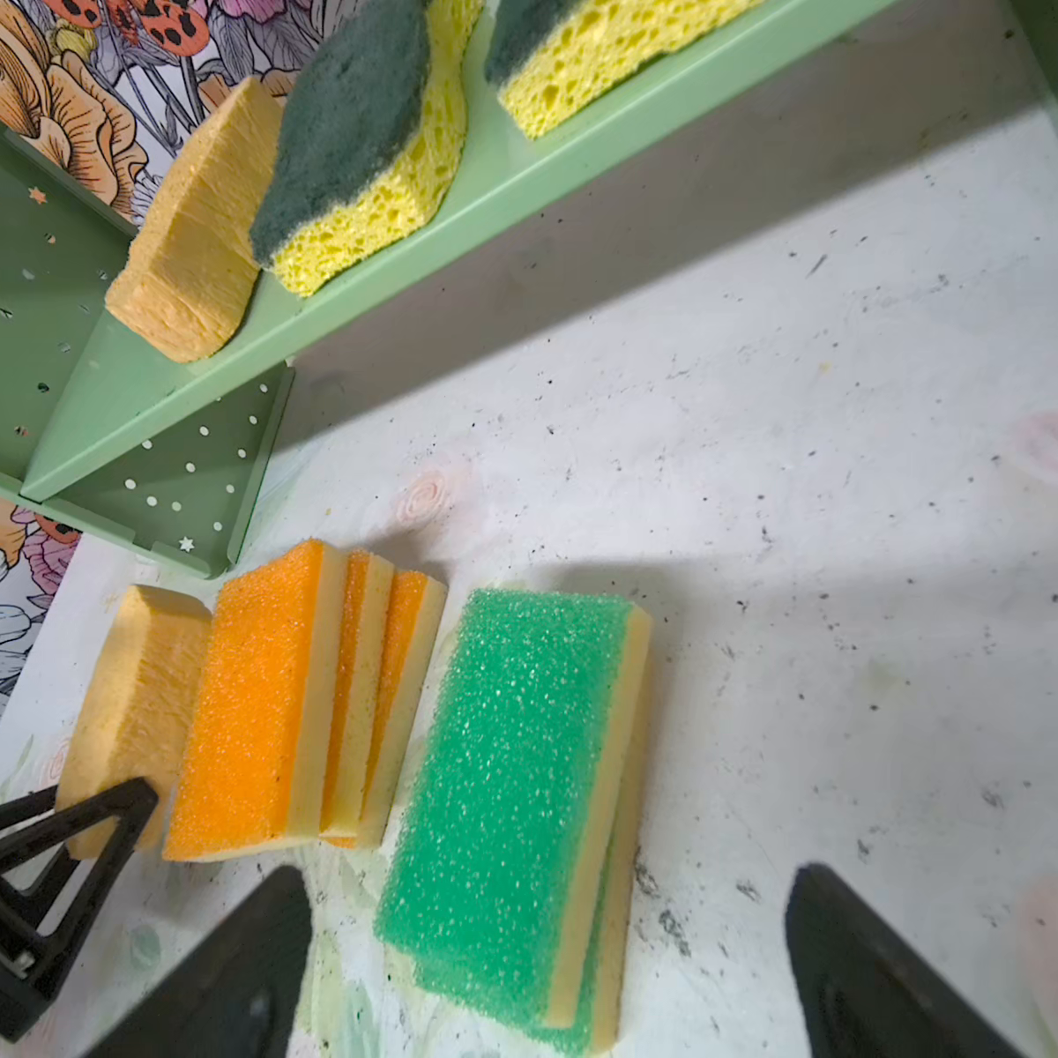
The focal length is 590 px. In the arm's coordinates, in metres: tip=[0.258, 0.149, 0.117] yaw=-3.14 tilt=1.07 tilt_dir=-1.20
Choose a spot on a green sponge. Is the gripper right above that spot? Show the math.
Green sponge: pixel (490, 890)
Spot straight below the gripper: (746, 897)
Gap right in the image ~ -0.063 m
Gap up in the image ~ 0.002 m
Image right, in the arm's axes = (cos(yaw), sin(yaw)) = (cos(-3.14), sin(-3.14)) = (-1.000, -0.002)
Image up, in the arm's axes = (-sin(yaw), cos(yaw)) = (0.002, -1.000)
Move = gap right * image right + gap up * image up = -0.063 * (-1.000, -0.002) + 0.002 * (0.002, -1.000) = (0.063, -0.002) m
New position = tip + move = (0.258, 0.149) + (0.063, -0.002) = (0.321, 0.147) m
Distance to move = sqrt(0.063**2 + (-0.002)**2) = 0.063 m
Lined up (within 0.02 m)? 0.063 >= 0.02, so no
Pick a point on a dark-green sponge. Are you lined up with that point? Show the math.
Dark-green sponge: pixel (355, 100)
Spot straight below the gripper: (746, 897)
Gap right in the image ~ -0.042 m
Gap up in the image ~ 0.198 m
Image right, in the arm's axes = (cos(yaw), sin(yaw)) = (cos(-3.14), sin(-3.14)) = (-1.000, -0.002)
Image up, in the arm's axes = (-sin(yaw), cos(yaw)) = (0.002, -1.000)
Move = gap right * image right + gap up * image up = -0.042 * (-1.000, -0.002) + 0.198 * (0.002, -1.000) = (0.042, -0.198) m
New position = tip + move = (0.258, 0.149) + (0.042, -0.198) = (0.300, -0.049) m
Distance to move = sqrt(0.042**2 + (-0.198)**2) = 0.202 m
Lined up (within 0.02 m)? 0.202 >= 0.02, so no
